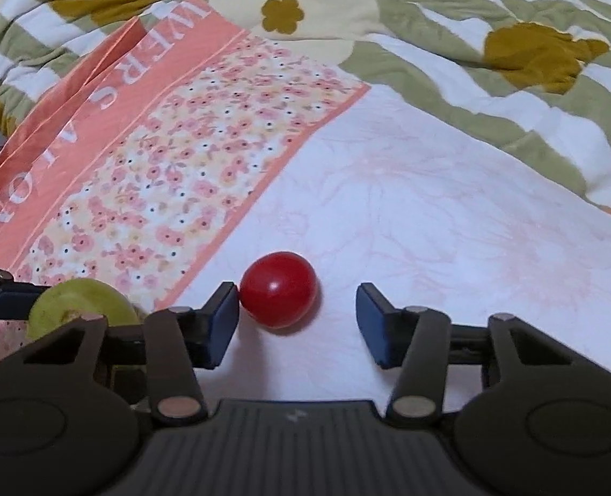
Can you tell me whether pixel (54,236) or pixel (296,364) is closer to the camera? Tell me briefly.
Going with pixel (296,364).
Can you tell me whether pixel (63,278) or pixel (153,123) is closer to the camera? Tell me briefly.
Going with pixel (63,278).
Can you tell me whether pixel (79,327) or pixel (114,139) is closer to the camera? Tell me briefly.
Going with pixel (79,327).
